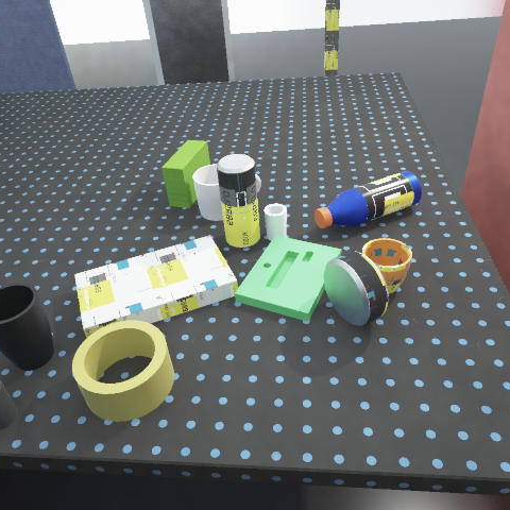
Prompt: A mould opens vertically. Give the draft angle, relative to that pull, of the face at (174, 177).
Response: approx. 0 degrees

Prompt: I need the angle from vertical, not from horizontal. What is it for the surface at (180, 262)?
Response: approx. 90 degrees

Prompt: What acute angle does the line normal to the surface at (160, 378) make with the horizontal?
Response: approx. 0 degrees

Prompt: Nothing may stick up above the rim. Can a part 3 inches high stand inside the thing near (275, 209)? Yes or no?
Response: no

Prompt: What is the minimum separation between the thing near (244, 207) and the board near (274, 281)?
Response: approx. 1 inch

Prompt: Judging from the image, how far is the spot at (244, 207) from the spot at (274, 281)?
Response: approx. 4 inches

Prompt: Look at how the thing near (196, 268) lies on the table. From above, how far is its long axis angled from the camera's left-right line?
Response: approx. 22 degrees

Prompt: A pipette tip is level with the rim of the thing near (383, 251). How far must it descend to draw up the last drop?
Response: approx. 2 inches

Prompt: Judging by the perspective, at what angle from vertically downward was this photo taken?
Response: approx. 52 degrees

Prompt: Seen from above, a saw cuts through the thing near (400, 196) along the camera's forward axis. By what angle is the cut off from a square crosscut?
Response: approx. 26 degrees

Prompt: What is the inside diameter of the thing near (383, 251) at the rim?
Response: approx. 2 inches

